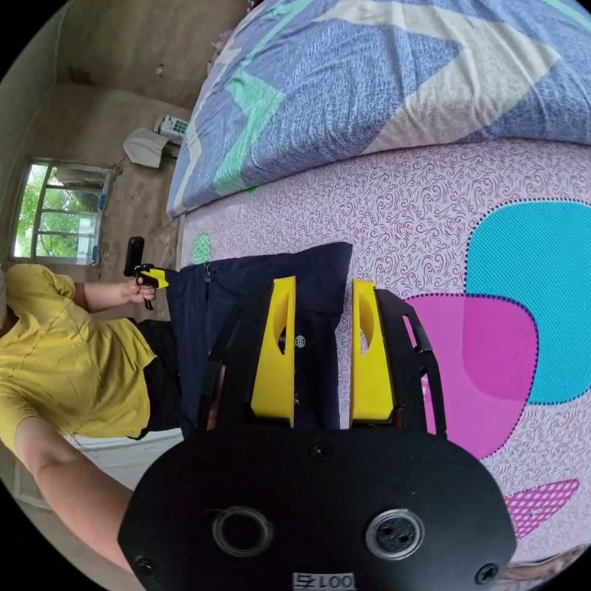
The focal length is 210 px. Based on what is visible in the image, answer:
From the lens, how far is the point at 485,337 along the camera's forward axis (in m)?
0.20

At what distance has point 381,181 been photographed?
11.36 inches

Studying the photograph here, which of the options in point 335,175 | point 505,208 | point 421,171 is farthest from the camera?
point 335,175

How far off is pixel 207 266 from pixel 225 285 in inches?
6.24

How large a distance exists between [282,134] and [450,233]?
31.6 centimetres

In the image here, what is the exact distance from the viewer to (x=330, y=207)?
0.36 meters

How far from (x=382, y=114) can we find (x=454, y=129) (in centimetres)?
9.2

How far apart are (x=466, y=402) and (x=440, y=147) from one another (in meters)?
0.36

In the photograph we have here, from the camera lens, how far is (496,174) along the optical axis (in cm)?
16.8

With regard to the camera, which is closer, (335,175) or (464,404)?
(464,404)

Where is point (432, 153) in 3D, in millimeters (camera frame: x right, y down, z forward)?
(192, -204, 226)

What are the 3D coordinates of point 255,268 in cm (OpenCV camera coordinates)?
(-8.8, -5.8, 46.5)

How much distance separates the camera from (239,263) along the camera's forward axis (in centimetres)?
53.1

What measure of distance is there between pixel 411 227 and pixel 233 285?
16.72 inches

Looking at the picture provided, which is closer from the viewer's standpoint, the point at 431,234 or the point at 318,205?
the point at 431,234

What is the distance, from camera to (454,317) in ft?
0.74

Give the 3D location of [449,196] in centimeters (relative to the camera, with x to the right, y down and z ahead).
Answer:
(20.2, -13.1, 22.0)

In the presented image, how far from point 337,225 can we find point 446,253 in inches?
7.28

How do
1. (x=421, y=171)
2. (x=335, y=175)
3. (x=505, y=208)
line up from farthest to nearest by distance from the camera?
(x=335, y=175)
(x=421, y=171)
(x=505, y=208)

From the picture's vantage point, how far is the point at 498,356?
0.608ft

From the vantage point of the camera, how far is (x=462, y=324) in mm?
220

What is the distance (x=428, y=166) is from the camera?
23.4cm
